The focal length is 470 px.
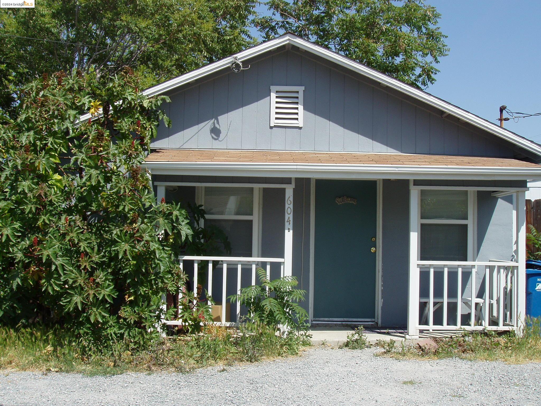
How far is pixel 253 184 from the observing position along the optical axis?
6.89 meters

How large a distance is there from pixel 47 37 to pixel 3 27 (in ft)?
9.57

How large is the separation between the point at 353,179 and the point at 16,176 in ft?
14.7

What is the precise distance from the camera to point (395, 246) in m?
7.36

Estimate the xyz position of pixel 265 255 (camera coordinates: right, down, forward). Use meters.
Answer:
(-0.08, 0.81, 7.34)

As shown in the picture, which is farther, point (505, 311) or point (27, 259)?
point (505, 311)

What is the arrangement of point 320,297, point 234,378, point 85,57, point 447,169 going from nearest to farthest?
point 234,378 → point 447,169 → point 320,297 → point 85,57

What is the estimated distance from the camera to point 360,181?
7.50m

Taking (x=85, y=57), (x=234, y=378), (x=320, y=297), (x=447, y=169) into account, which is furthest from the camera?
(x=85, y=57)

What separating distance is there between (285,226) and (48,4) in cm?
1401

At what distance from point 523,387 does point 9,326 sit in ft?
19.0

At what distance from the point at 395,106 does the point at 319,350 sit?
13.2 feet

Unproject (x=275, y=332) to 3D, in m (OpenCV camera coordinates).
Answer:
(0.07, 1.66, 6.05)

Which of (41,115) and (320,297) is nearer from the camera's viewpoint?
(41,115)

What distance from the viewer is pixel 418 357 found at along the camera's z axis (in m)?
5.71

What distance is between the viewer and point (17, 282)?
17.5ft

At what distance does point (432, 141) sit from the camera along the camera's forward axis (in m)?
7.55

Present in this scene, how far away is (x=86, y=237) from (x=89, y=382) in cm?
154

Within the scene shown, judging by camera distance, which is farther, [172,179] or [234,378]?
[172,179]

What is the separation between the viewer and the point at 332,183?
7539 mm

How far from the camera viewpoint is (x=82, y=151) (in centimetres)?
535

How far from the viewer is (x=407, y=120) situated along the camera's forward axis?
299 inches

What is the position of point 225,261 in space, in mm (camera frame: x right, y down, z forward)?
(-608, 790, 6418)
